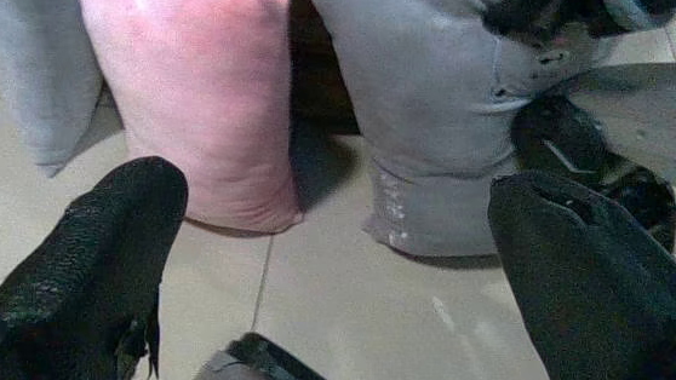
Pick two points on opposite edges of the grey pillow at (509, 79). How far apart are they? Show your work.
Real span ≈ 21.5 cm
Edge pixels: (356, 117), (602, 57)
Apparent span = sqrt((602 - 356)^2 + (117 - 57)^2) = 253 px
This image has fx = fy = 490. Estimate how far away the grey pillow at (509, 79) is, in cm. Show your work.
Depth = focal length * real span / apparent span = 490 * 21.5 / 253 = 41.6 cm
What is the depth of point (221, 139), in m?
0.504
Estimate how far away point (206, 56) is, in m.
0.442
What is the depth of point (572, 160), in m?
0.375
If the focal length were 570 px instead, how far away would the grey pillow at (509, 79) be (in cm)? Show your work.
Depth = focal length * real span / apparent span = 570 * 21.5 / 253 = 48.4 cm
